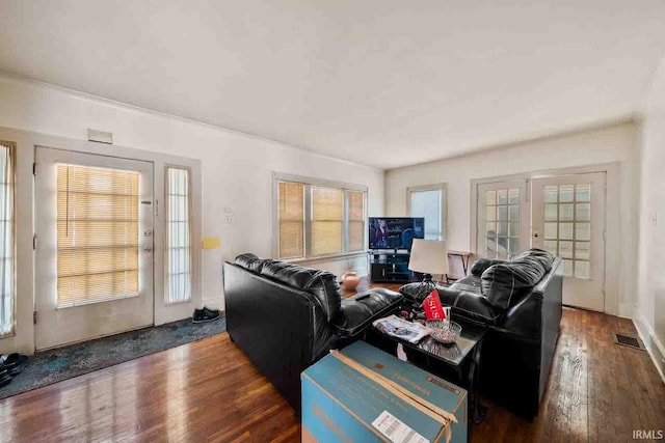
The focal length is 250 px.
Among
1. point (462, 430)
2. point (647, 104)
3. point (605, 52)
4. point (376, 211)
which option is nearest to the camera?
point (462, 430)

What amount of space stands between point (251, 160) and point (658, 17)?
3807 millimetres

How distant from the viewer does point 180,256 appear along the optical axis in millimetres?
3018

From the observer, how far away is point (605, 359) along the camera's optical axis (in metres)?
2.16

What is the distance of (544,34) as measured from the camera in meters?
1.65

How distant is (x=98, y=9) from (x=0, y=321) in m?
2.64

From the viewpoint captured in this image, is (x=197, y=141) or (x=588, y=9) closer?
(x=588, y=9)

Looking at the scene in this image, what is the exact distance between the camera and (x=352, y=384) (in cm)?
111

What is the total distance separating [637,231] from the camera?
9.85ft

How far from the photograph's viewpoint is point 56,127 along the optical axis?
7.61ft

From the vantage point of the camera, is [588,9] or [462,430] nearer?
[462,430]

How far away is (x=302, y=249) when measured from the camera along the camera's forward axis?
4301 millimetres

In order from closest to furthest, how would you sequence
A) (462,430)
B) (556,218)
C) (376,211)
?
(462,430)
(556,218)
(376,211)

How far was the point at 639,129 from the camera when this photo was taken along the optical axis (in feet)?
9.52

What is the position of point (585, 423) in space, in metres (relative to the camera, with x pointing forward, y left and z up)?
(1.49, -1.51, -1.21)

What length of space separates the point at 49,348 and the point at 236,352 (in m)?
1.74

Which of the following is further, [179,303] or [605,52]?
[179,303]

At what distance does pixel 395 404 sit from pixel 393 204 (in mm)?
4993

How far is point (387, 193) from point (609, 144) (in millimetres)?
3513

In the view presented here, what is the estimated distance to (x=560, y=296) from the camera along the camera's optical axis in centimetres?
263

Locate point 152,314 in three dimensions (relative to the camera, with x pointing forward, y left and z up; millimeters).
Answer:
(2822, 2043, -1060)

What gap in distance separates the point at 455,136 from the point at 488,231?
1.81 meters

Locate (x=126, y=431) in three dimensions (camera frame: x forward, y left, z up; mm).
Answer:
(1455, 1205, -1227)
